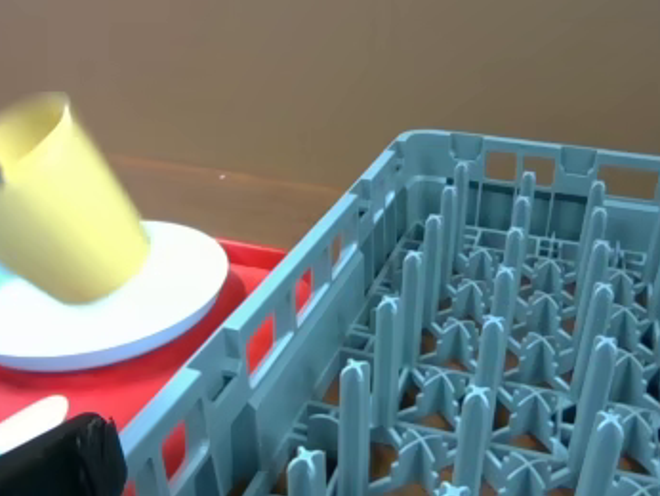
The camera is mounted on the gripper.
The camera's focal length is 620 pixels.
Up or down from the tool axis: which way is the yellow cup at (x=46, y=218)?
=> Down.
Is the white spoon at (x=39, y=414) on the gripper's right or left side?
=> Left.
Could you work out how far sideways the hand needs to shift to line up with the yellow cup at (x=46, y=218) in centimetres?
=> Left by 16.1 cm.
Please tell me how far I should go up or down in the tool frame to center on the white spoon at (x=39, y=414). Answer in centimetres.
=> Down by 16.0 cm.
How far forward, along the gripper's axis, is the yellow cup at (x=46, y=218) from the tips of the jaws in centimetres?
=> 17.5 cm.
